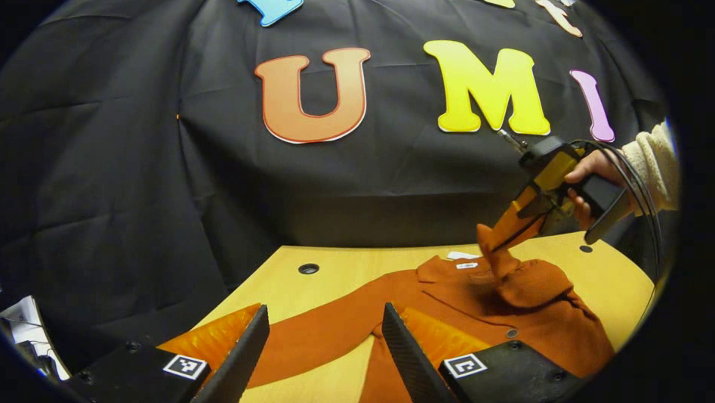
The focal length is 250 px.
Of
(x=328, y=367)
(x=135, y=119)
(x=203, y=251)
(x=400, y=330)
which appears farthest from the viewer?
(x=203, y=251)

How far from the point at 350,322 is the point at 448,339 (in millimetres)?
311

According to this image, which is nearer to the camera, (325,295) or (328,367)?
(328,367)

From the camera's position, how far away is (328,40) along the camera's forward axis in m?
0.51

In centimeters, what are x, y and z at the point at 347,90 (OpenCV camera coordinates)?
(-1.7, -30.9, 53.5)

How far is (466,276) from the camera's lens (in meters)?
0.48

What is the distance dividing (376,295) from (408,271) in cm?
12.3

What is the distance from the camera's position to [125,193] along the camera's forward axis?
0.41 metres

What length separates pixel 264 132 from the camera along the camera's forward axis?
1.861 ft

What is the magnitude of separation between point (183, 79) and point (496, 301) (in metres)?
1.02

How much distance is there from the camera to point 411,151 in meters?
0.55

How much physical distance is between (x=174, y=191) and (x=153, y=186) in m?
0.07

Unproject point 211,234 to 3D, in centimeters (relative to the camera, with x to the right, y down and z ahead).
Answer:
(-45.3, 11.4, 65.0)

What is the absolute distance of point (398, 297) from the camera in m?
0.43

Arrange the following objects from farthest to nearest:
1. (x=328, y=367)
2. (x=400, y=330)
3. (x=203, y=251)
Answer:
(x=203, y=251), (x=328, y=367), (x=400, y=330)

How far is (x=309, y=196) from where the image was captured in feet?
2.04

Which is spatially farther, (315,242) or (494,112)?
(315,242)

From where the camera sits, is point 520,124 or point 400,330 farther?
point 520,124

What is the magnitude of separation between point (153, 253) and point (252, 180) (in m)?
0.39

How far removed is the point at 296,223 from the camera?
67.6 centimetres

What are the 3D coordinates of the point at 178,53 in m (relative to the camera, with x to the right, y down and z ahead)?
(-0.541, -0.549, 0.460)

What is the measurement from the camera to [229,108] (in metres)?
0.55

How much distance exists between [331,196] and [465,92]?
0.46 metres
